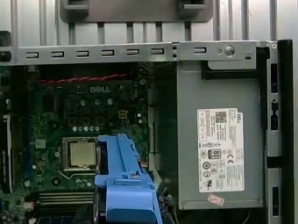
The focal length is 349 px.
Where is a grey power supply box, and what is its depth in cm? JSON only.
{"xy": [221, 142], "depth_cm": 32.1}
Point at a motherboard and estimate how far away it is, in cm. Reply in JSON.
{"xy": [69, 134], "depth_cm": 46.0}
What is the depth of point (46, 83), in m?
0.461
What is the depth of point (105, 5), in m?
0.469
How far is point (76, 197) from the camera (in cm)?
45.7
